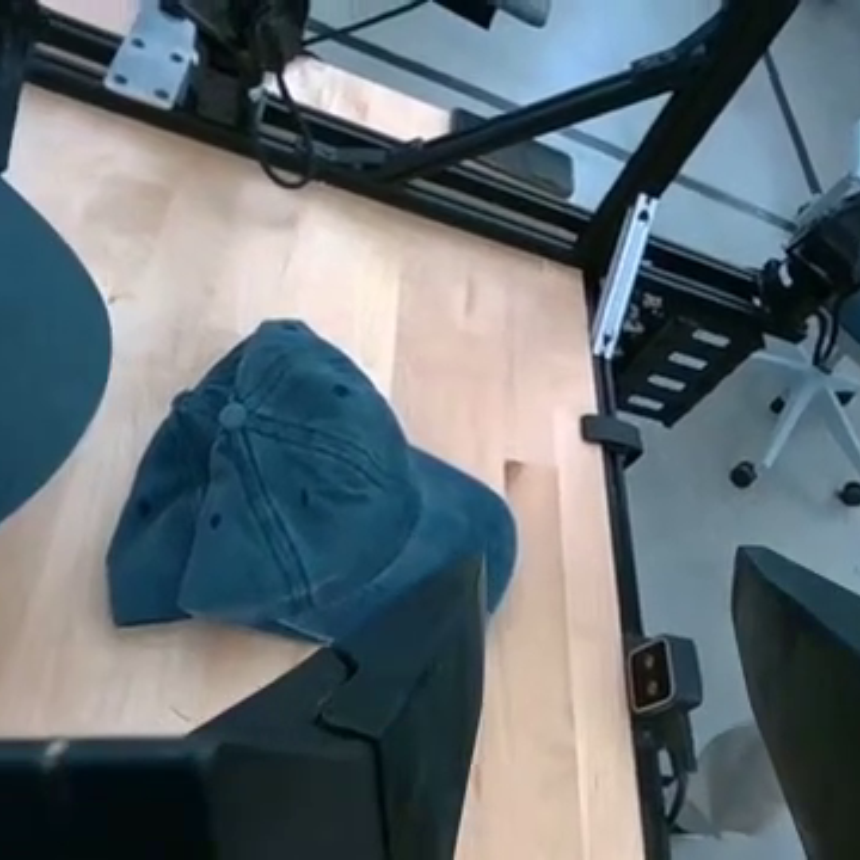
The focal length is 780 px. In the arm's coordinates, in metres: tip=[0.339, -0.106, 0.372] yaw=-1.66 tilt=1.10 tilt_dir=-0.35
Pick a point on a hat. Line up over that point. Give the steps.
Hat: pixel (292, 517)
Going straight down, the gripper lands: below the picture
Offset right in the picture ≈ -0.010 m
Offset up in the picture ≈ 0.187 m
Picture right, in the arm's axes = (cos(yaw), sin(yaw)) = (cos(-1.66), sin(-1.66)) = (-0.089, -0.996)
Picture up, in the arm's axes = (-sin(yaw), cos(yaw)) = (0.996, -0.089)
Move = offset right * picture right + offset up * picture up = -0.010 * (-0.089, -0.996) + 0.187 * (0.996, -0.089) = (0.187, -0.007) m
Goal = tip + move = (0.339, -0.106) + (0.187, -0.007) = (0.526, -0.113) m
Distance to move = sqrt(0.187^2 + (-0.007)^2) = 0.187 m
Lined up before moving (within 0.02 m)? 0.187 >= 0.02, so no
